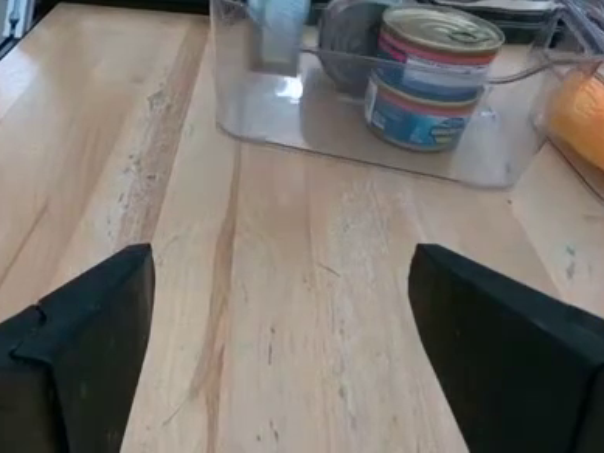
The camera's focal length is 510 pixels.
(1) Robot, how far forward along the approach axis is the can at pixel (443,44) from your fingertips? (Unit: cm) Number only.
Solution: 26.9
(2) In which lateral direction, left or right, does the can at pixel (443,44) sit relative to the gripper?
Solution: right
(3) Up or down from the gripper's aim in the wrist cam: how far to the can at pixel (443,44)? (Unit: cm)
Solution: up 1.9
